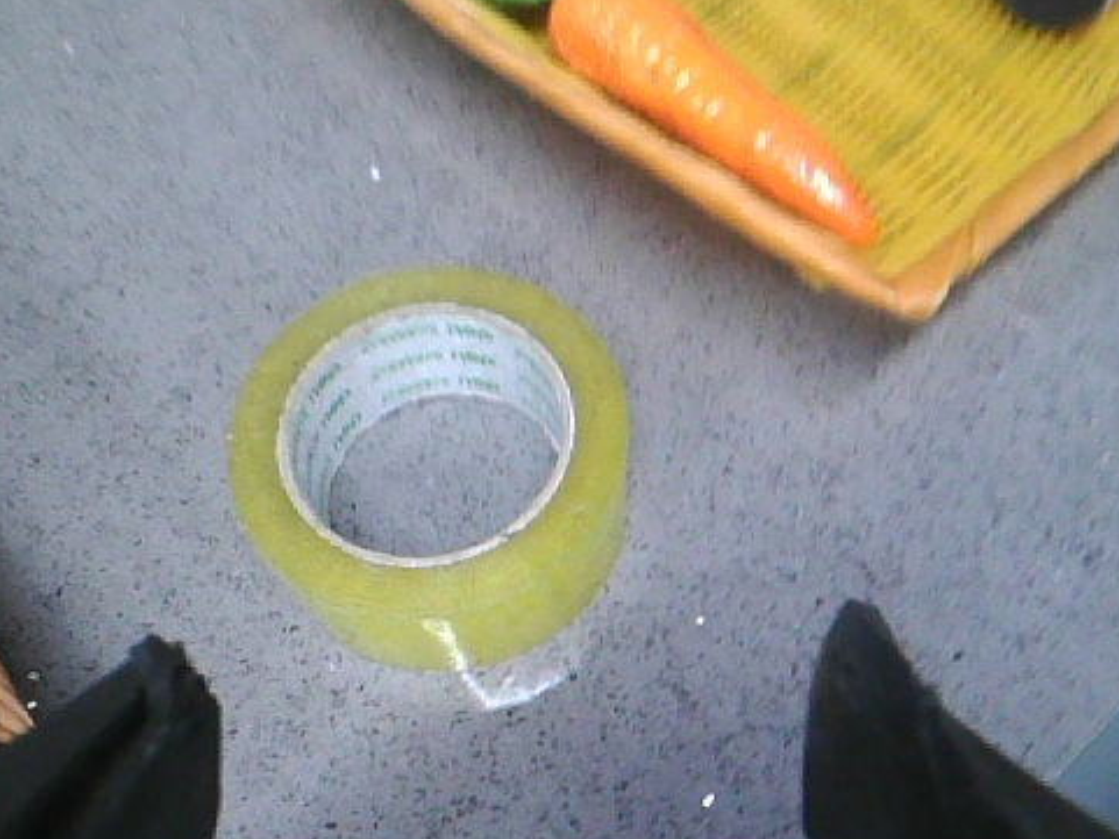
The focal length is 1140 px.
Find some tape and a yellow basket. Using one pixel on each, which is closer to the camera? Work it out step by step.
Tape: pixel (401, 340), depth ≈ 33.7 cm
Yellow basket: pixel (964, 115), depth ≈ 39.4 cm
Depths: 33.7 < 39.4
Closer: tape
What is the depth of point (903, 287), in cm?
29.4
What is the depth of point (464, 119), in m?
0.421
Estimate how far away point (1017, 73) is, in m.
0.401
